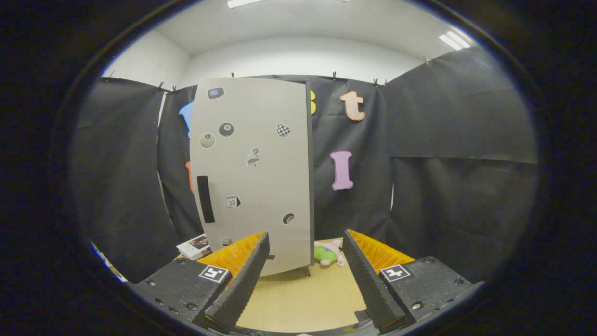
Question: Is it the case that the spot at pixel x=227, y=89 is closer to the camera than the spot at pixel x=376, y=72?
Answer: Yes

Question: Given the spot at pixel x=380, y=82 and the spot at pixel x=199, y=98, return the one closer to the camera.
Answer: The spot at pixel x=199, y=98

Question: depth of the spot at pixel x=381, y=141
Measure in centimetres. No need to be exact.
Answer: 110 cm

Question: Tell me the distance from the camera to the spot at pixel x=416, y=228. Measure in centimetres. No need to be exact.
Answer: 80 cm

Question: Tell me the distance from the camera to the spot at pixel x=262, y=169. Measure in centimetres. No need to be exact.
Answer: 44 cm

